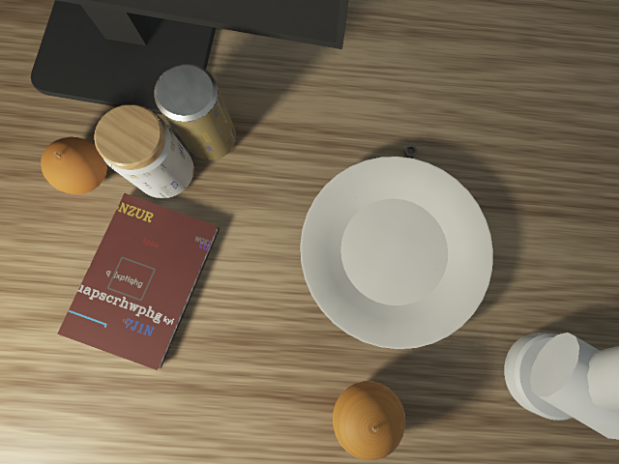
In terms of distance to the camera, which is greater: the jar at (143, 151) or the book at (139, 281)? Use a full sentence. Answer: Between the jar at (143, 151) and the book at (139, 281), the object deeper in the scene is the book.
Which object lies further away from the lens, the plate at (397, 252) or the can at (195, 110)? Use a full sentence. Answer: For the plate at (397, 252) versus the can at (195, 110), the deeper object is the plate.
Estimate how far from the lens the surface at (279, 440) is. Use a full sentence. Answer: The camera is separated from the surface at (279, 440) by 19.6 in.
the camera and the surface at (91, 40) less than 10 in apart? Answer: Nope.
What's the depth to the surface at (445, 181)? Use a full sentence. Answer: The depth of the surface at (445, 181) is 21.2 in.
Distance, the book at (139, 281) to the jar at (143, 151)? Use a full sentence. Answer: The jar at (143, 151) lies at a distance from the book at (139, 281) of about 6.5 in.
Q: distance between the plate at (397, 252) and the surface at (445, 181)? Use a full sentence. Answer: The distance from the plate at (397, 252) to the surface at (445, 181) is 4.4 in.
